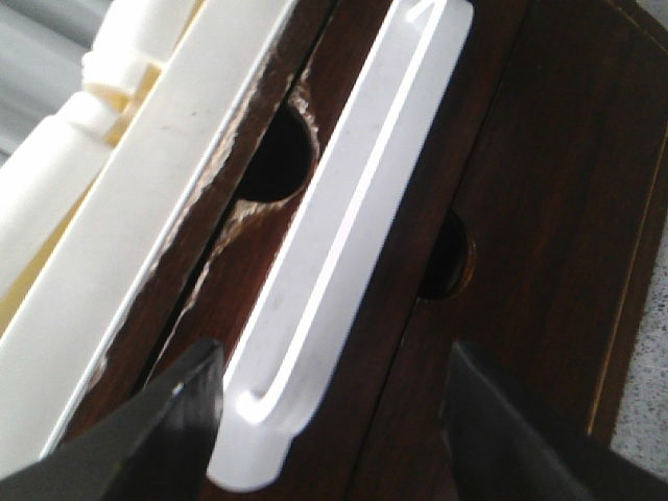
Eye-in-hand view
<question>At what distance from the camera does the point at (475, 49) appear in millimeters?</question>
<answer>Maybe 226 mm.</answer>
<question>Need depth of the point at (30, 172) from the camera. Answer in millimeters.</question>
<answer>167 mm.</answer>
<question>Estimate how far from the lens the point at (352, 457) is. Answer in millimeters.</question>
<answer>190 mm, roughly.</answer>
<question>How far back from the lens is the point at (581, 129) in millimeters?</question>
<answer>245 mm from the camera.</answer>
